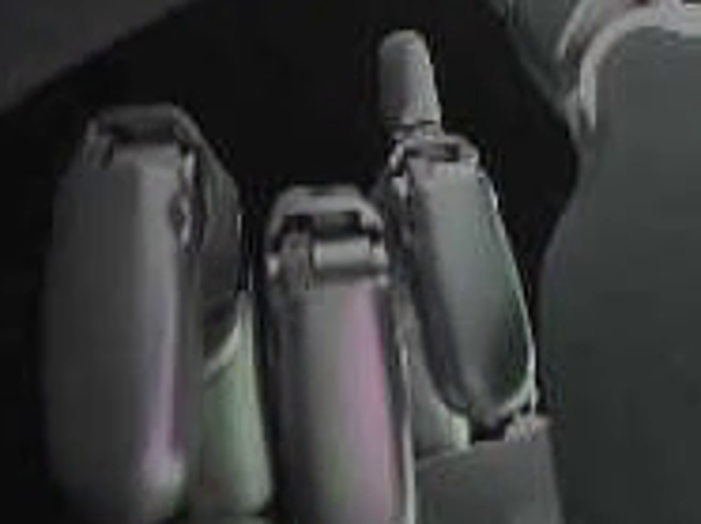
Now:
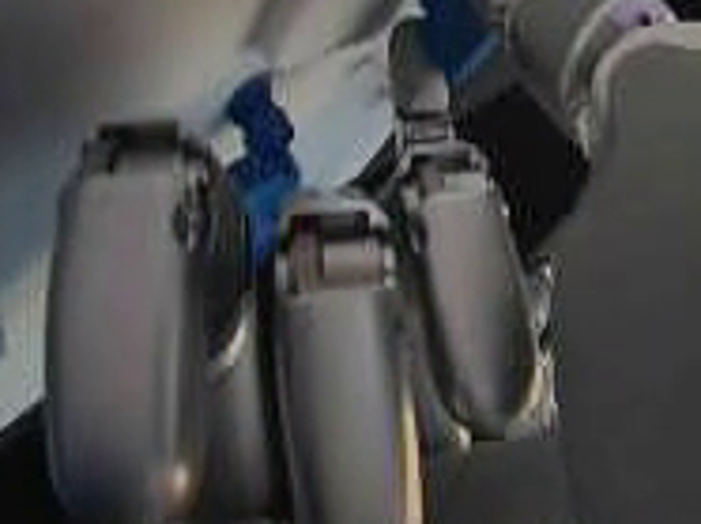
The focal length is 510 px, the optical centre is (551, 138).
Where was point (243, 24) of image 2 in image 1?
out of view
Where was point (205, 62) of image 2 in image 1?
out of view
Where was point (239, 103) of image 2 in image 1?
out of view
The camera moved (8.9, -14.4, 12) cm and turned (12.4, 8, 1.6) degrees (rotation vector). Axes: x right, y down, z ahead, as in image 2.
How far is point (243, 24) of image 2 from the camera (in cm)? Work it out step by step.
Match in image 1: out of view, so can't triangulate
Depth ≈ 9.7 cm
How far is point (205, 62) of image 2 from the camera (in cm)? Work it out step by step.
Match in image 1: out of view, so can't triangulate
Depth ≈ 9.5 cm
